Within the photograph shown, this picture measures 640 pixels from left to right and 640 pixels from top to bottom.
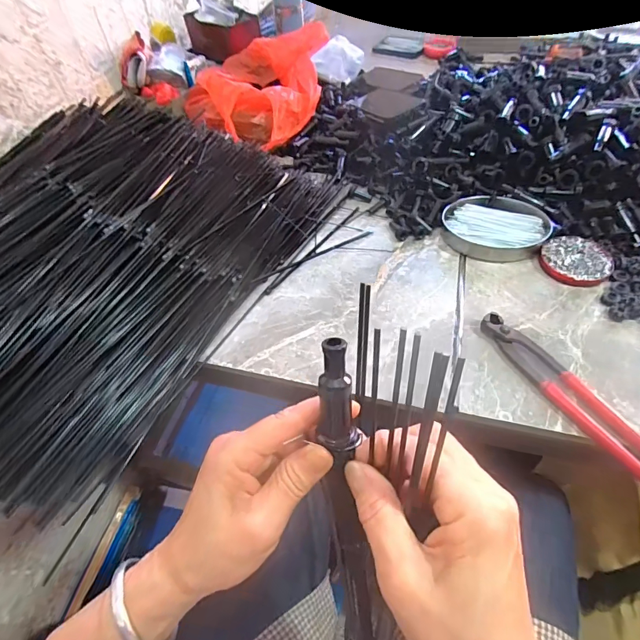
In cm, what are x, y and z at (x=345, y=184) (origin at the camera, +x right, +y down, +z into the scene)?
(4.0, -21.6, 64.0)

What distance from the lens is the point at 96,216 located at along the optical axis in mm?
490

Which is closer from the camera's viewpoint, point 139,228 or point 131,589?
point 131,589

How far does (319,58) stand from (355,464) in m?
0.930

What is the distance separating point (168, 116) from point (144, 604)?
632 millimetres

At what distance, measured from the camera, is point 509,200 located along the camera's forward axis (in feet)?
1.846

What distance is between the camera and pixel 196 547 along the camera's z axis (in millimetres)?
219

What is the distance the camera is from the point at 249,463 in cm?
22.7

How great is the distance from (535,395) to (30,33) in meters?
0.838

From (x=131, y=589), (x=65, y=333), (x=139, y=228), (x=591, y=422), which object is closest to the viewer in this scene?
(x=131, y=589)

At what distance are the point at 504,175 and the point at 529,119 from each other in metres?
0.090

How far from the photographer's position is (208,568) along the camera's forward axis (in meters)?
0.218

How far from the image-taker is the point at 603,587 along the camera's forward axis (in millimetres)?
503

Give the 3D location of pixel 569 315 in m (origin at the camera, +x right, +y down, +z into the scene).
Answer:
(0.286, -0.006, 0.462)

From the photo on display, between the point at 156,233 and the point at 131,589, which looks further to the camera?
the point at 156,233

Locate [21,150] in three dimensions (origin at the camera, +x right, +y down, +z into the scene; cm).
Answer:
(-44.1, -25.1, 59.5)

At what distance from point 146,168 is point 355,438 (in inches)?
19.14

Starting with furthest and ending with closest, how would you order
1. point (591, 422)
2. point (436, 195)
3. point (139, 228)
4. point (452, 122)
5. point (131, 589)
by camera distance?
point (452, 122), point (436, 195), point (139, 228), point (591, 422), point (131, 589)

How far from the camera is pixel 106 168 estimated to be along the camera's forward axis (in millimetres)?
539

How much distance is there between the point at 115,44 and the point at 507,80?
703 mm

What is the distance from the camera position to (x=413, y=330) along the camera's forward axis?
1.502 ft

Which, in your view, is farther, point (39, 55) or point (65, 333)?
point (39, 55)

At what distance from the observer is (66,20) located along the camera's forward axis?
0.649 meters
